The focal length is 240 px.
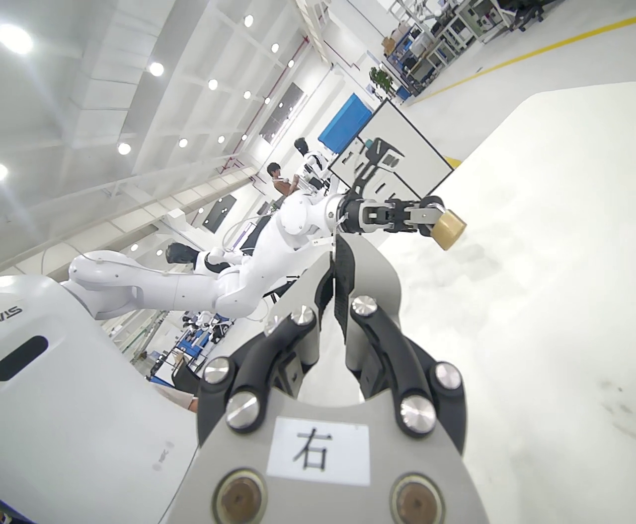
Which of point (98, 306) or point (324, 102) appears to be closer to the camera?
point (98, 306)

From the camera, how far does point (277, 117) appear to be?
6.743 metres

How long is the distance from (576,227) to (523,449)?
240 millimetres

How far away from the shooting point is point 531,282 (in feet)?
0.847

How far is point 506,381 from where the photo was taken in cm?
21.8

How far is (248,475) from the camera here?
0.056 m

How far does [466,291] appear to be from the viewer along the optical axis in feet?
1.079

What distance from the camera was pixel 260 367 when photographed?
0.263 ft

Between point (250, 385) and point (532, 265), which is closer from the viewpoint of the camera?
point (250, 385)

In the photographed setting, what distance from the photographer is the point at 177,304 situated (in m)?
0.554

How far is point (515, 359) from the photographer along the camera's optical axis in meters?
0.224

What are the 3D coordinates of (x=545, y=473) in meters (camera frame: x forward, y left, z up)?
(0.151, -0.173, -0.172)

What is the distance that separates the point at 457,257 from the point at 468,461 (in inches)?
10.80

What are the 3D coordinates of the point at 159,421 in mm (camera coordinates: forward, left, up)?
(358, 256, -282)

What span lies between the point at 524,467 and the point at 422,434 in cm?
21.2

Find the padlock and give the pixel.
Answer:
[447, 229]

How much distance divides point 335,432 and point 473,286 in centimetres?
33.5

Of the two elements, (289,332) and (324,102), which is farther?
(324,102)
